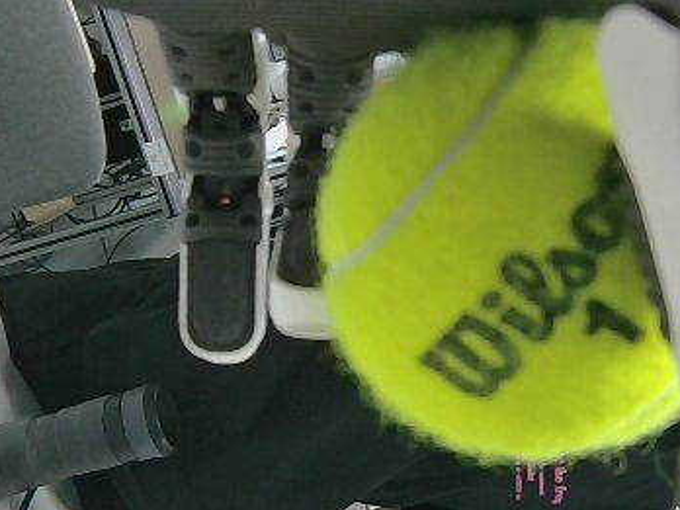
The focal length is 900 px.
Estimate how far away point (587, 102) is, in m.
0.096
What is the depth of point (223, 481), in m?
1.065
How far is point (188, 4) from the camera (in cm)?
9.4
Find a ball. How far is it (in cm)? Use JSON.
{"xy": [501, 251], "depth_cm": 10.1}
